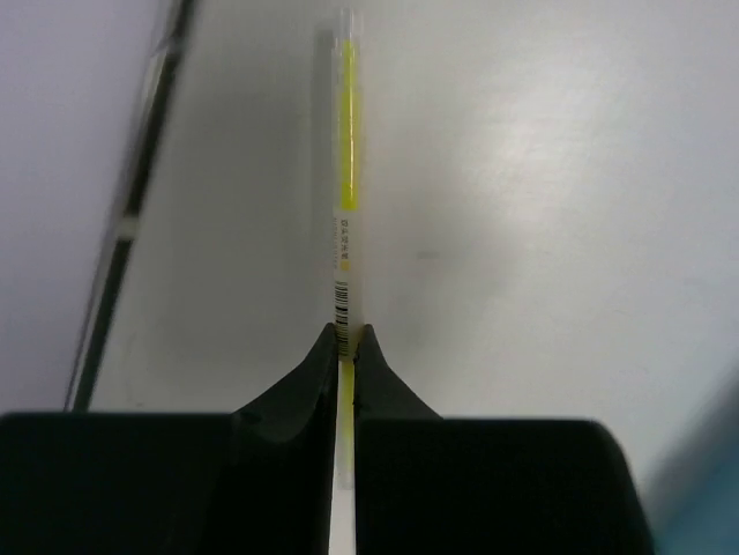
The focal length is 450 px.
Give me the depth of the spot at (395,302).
About 17.1 cm.
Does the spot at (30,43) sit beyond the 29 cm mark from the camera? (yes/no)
No.
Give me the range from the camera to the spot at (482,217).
About 15.8 cm.
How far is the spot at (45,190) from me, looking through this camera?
About 15.9 cm.
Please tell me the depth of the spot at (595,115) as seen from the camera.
About 14.5 cm.
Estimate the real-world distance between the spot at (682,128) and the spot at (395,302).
About 11.1 cm.
